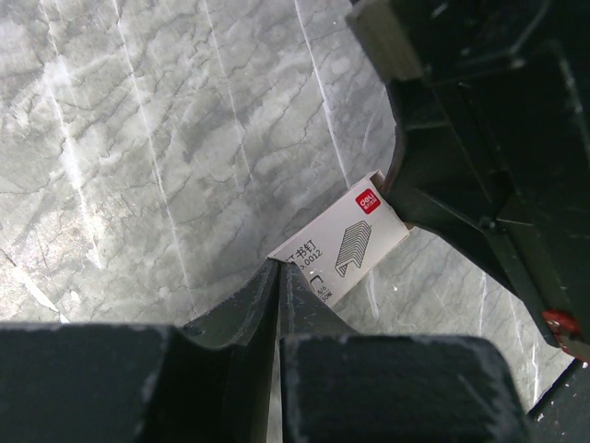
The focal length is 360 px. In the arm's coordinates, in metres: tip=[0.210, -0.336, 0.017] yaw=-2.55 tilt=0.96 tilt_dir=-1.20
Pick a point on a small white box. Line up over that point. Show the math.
Small white box: at (355, 233)
Going straight down, the gripper lands at: (276, 265)
Gap right in the image: about 0.028 m
Gap up in the image: about 0.015 m
Image right, in the arm's axes = (cos(yaw), sin(yaw)) = (cos(-2.55), sin(-2.55)) = (-0.830, -0.558)
Image up, in the arm's axes = (-sin(yaw), cos(yaw)) = (0.558, -0.830)
Move = gap right * image right + gap up * image up = 0.028 * (-0.830, -0.558) + 0.015 * (0.558, -0.830) = (-0.015, -0.028) m
Goal = tip + move = (0.210, -0.336) + (-0.015, -0.028) = (0.195, -0.364) m
Length of the move = sqrt((-0.015)^2 + (-0.028)^2) = 0.032 m
Already lined up (within 0.02 m)? 0.032 >= 0.02, so no
